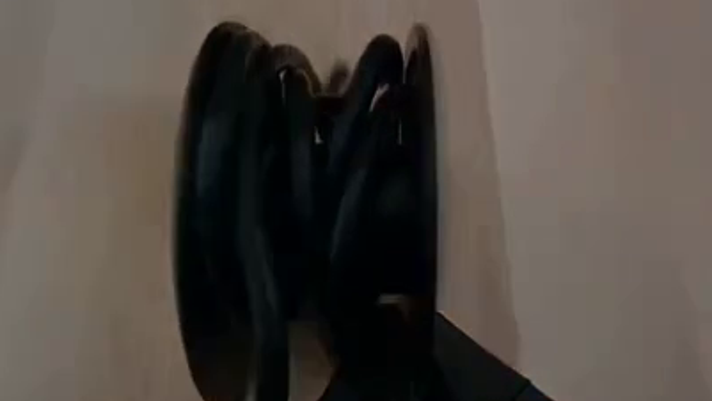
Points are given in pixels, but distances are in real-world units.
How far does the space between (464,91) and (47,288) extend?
5.02 inches

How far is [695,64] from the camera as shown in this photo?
0.574 feet

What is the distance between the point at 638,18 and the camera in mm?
184

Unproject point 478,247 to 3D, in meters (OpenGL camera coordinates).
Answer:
(0.032, -0.013, -0.151)

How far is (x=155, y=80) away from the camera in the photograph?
17.7cm

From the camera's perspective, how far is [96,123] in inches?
6.72

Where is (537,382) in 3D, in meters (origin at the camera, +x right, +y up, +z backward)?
(0.044, -0.044, -0.135)

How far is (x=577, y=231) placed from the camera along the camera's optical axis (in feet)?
0.498

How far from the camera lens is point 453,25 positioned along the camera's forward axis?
0.603 feet

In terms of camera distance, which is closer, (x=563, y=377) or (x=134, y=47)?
(x=563, y=377)

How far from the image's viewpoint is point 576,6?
186 mm

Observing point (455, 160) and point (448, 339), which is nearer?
point (448, 339)

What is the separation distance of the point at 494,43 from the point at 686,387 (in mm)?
111

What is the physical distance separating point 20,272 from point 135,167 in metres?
0.041

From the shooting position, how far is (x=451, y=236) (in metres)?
0.152

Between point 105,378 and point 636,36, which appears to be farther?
point 636,36

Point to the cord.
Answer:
(297,217)

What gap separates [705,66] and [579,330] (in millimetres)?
95
